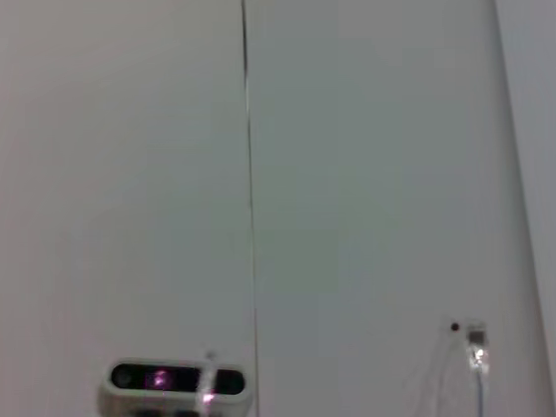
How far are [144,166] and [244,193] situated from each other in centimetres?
12.8

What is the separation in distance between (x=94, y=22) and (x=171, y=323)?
393mm

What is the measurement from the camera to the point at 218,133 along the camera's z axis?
76.5 centimetres

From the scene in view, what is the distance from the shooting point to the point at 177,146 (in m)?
0.759

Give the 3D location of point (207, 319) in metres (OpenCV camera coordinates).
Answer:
(-0.085, 0.134, 0.724)

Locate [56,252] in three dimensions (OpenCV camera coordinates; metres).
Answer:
(-0.264, 0.053, 0.725)

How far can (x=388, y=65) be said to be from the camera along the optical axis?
2.535 ft

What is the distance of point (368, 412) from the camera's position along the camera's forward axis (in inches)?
28.41

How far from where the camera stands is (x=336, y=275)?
0.744 metres

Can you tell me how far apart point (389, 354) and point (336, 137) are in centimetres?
27.8

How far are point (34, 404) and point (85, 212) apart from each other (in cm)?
22.6

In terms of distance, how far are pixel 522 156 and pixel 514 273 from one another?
14.4 centimetres

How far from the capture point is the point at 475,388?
2.388 ft

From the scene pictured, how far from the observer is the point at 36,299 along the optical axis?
0.713 m

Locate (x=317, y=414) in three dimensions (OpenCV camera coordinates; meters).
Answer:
(0.047, 0.244, 0.716)

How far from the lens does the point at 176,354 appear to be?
71.4cm

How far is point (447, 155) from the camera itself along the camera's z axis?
764 mm

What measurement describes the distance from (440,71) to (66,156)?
1.572ft
